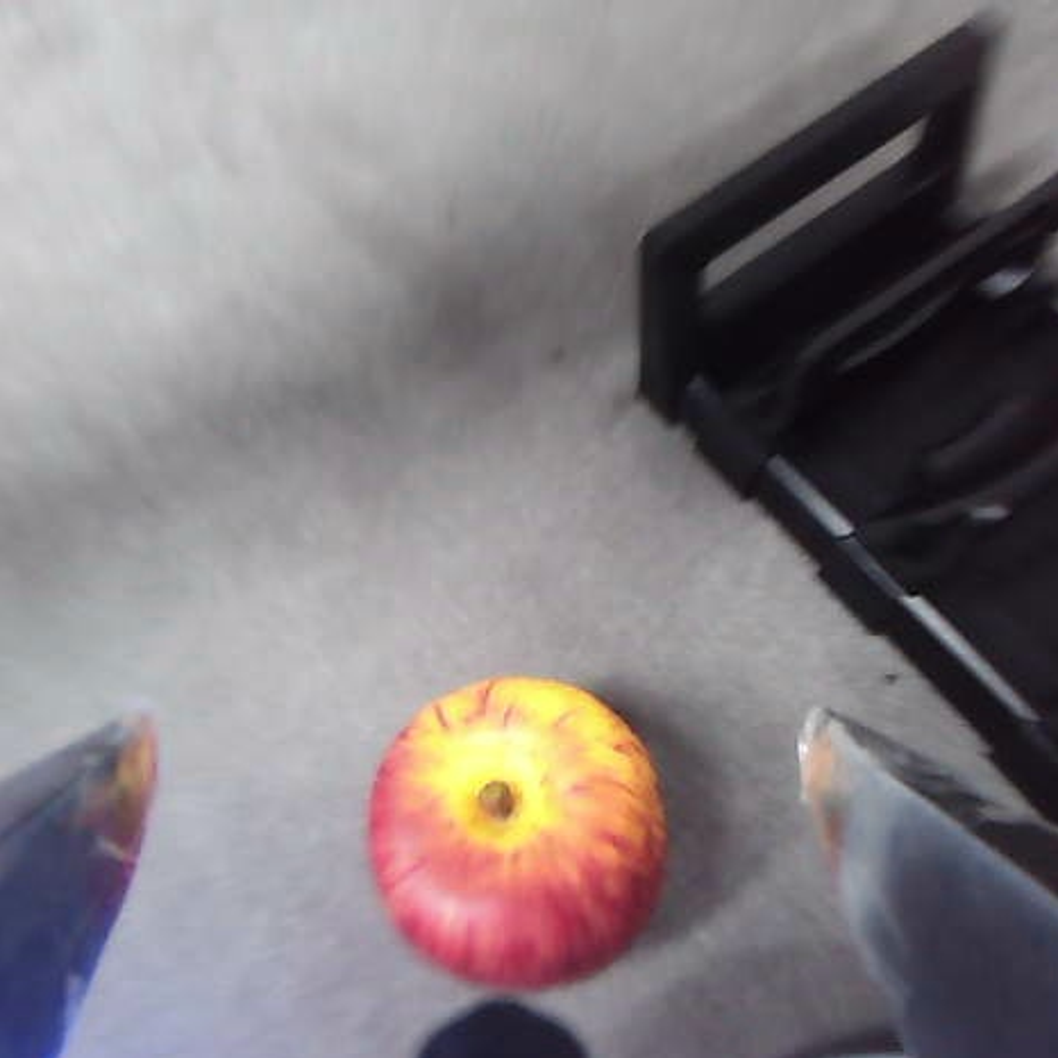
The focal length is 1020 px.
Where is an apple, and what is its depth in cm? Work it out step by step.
Position in the image: (514, 825)
Edges: (517, 677), (517, 988)
Size in the image = 988 - 677 = 311 px
True size ~ 6.6 cm
Distance = focal length * true size / size in the image = 1020 * 6.6 / 311 = 21.6 cm
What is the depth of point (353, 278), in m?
0.36
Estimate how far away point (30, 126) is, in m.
0.41
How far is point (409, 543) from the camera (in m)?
0.32
